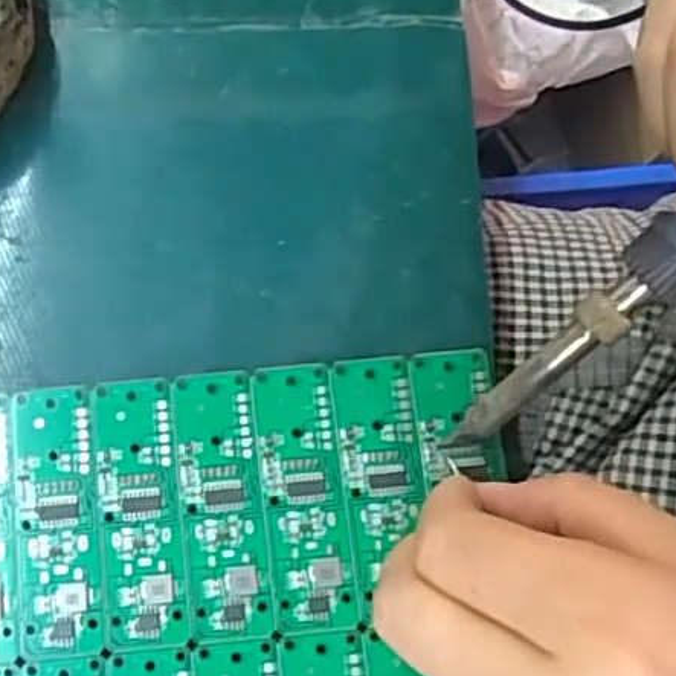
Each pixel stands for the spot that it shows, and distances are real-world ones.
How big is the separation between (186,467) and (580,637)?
10.7cm

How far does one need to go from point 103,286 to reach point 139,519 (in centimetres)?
6.9

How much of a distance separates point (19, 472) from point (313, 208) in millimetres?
114

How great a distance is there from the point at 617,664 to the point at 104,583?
0.404 feet

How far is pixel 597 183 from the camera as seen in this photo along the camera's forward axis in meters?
0.81

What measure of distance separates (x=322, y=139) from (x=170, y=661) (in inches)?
6.08

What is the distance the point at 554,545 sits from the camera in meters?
0.17

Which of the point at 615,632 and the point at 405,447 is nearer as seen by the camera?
the point at 615,632

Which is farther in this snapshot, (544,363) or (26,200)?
(26,200)

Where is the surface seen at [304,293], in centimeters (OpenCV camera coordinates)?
(-1.0, -1.3, 25.4)

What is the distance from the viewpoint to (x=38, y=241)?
0.808 ft

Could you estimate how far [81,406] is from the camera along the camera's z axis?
0.23 meters

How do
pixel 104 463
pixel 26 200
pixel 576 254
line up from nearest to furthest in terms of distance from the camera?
pixel 104 463, pixel 26 200, pixel 576 254

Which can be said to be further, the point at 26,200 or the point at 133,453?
the point at 26,200

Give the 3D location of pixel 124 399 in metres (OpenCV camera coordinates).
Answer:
(-0.058, 0.016, 0.228)

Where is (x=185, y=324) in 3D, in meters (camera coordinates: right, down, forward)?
(-0.044, -0.004, 0.246)

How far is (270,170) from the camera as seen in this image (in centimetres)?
25.9

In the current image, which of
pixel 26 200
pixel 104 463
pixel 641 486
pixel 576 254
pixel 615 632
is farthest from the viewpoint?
pixel 576 254

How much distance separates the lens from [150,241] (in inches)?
9.84

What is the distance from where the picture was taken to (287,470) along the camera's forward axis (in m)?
0.23

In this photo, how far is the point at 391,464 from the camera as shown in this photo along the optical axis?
233mm

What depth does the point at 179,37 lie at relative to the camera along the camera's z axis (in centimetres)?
26.4

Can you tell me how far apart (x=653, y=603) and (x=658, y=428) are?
196 mm
